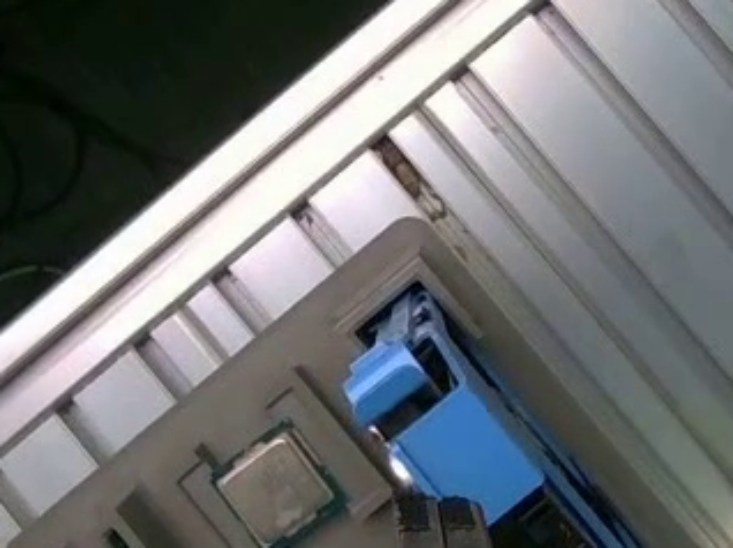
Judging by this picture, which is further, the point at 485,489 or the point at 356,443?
the point at 356,443

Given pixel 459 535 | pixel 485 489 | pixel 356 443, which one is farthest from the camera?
pixel 356 443

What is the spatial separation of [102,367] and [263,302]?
0.068 meters

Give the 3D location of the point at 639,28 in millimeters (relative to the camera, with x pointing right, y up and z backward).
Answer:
(104, 93, -337)

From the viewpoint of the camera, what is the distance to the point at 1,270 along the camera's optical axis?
4.003ft

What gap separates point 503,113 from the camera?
0.345 meters

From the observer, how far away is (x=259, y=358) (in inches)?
13.63

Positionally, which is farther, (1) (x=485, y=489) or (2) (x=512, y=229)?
(2) (x=512, y=229)

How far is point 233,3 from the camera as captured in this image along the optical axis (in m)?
1.166

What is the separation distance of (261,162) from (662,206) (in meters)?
0.153

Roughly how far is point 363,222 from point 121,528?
14.0 cm

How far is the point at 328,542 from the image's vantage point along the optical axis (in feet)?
1.145

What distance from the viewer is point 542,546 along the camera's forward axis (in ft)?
0.644

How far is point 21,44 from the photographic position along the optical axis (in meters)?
1.189

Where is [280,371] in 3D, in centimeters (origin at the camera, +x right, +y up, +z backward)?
(-3.2, -3.6, -34.4)

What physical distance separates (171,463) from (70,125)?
0.943 meters

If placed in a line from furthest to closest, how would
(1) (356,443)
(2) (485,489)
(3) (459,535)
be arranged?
(1) (356,443)
(2) (485,489)
(3) (459,535)

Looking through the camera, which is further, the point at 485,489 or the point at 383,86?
the point at 383,86

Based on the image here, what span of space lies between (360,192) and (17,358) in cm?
14.8

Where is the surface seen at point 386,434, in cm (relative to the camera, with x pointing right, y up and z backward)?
(0.4, -3.3, -19.7)

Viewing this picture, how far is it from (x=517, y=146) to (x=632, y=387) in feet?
0.332

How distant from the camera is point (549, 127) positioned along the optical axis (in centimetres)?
34.2

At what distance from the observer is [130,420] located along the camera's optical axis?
0.359 metres
